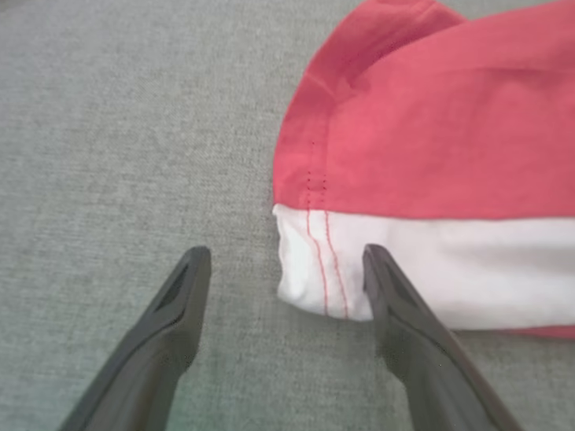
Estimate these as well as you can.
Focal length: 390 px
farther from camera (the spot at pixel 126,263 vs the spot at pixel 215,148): The spot at pixel 215,148.
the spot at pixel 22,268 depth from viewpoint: 10.9 centimeters.
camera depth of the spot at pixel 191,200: 12.3 centimeters.
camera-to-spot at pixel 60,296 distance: 10.6 centimeters.
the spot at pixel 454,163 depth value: 12.7 centimeters.
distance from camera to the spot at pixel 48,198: 12.2 centimeters.
